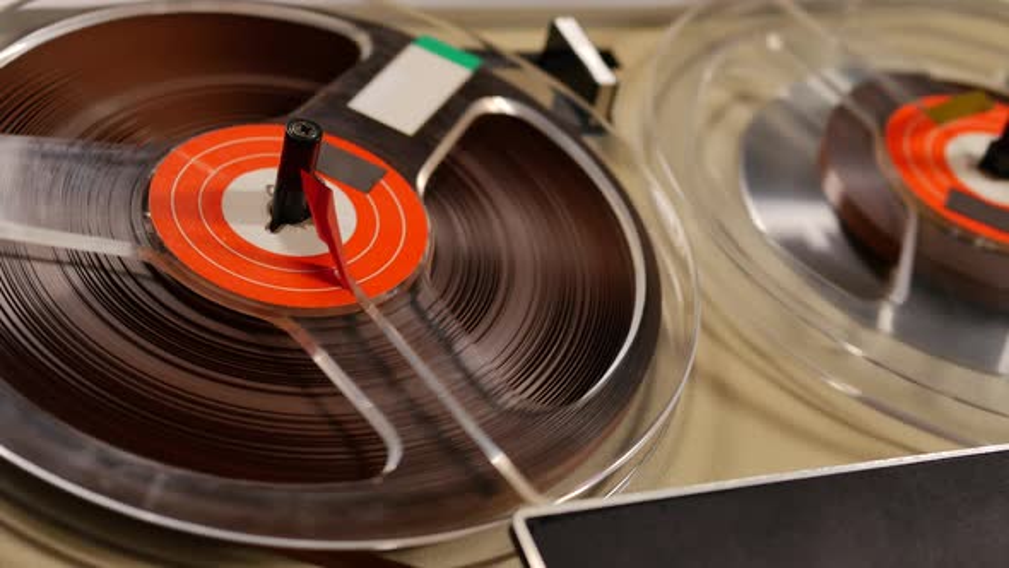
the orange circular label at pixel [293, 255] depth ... 31.8cm
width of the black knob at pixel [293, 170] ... 0.7cm
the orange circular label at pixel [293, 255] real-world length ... 5.3cm
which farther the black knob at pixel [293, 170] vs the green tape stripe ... The green tape stripe
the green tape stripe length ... 1.5cm
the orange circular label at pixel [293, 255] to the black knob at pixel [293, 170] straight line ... 1.6cm
